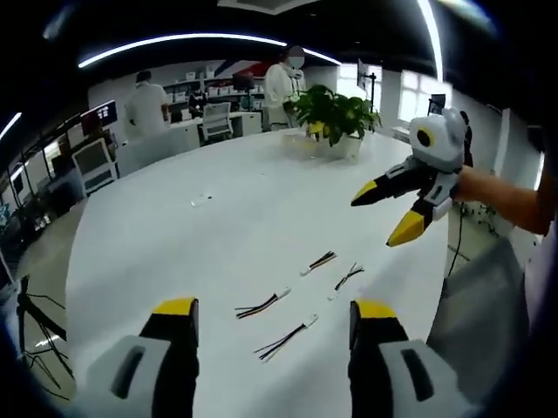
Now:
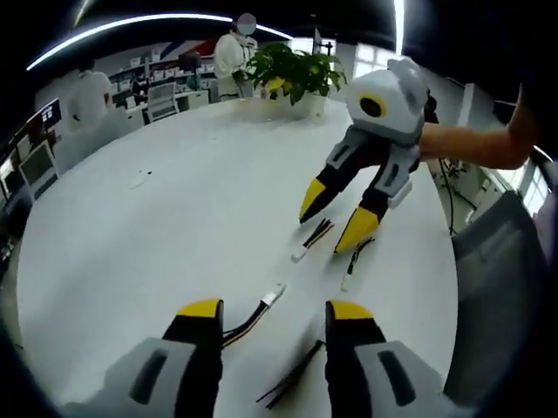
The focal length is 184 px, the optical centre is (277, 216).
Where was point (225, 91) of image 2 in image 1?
[275, 119]
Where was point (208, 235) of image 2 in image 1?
[249, 250]
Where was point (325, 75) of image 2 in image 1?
[360, 118]
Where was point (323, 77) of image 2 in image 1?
[359, 120]
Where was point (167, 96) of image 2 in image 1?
[222, 114]
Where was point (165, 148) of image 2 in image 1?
[221, 175]
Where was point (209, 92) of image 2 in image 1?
[262, 115]
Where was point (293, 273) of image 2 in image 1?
[298, 282]
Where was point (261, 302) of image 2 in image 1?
[274, 294]
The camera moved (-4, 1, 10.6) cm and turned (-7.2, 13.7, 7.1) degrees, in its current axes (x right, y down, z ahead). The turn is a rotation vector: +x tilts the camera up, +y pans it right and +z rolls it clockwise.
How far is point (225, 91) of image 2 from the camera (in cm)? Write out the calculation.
Same point in image 1: (275, 119)
Lens distortion: too large to triangulate
Depth ≈ 115.1 cm
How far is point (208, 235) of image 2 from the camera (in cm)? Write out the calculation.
Same point in image 1: (249, 250)
Lens distortion: small
Without the rotation = (249, 250) rotated by (7.2, -13.7, -7.1) degrees = (206, 234)
Disparity in x = 206 − 208 = -2 px, too small to triangulate
Depth ≈ 20.9 cm
